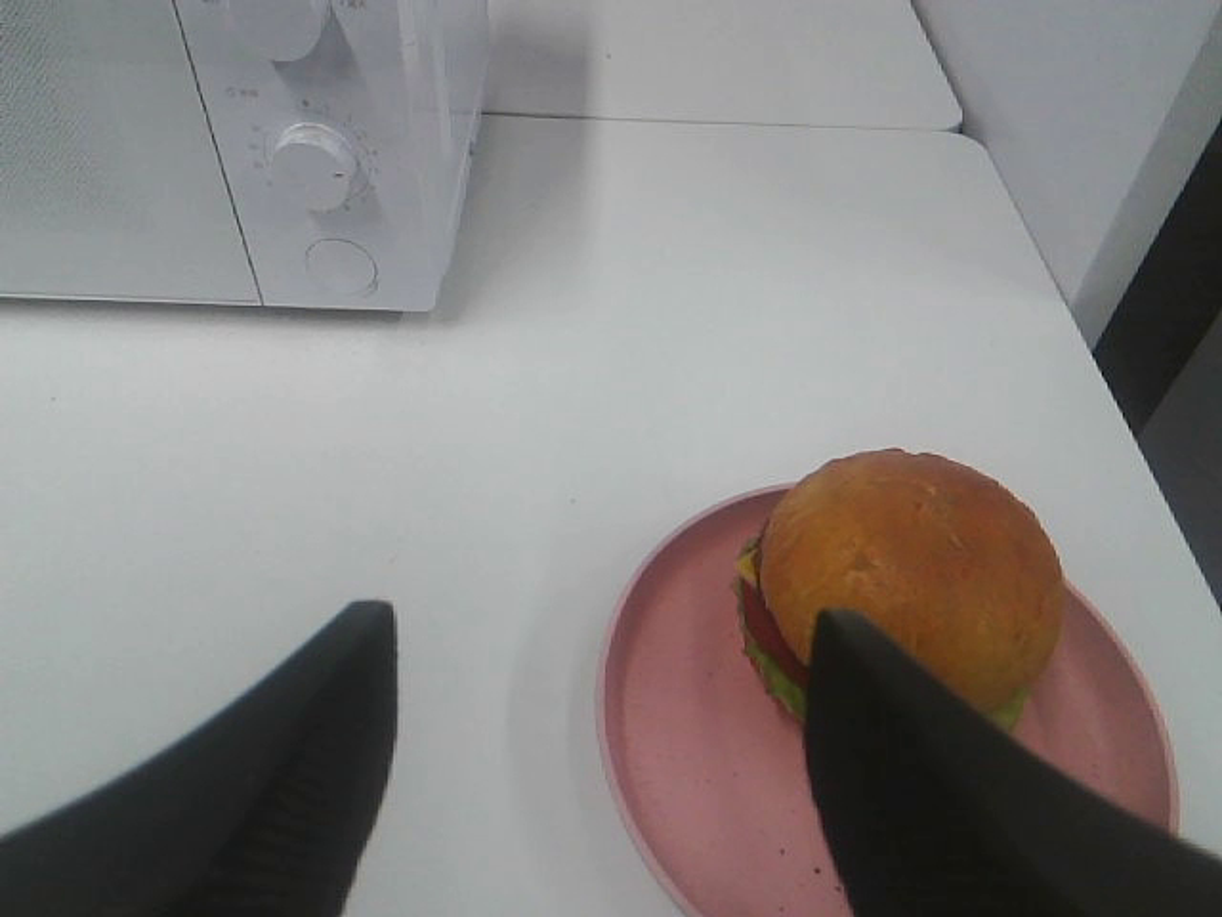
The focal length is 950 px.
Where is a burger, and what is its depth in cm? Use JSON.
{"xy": [898, 535], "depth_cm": 29.6}
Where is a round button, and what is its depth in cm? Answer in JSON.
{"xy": [340, 266], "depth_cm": 48.8}
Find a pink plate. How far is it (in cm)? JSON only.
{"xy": [701, 755], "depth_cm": 33.9}
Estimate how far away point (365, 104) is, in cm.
42.3
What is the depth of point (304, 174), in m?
0.431
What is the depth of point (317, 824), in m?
0.087
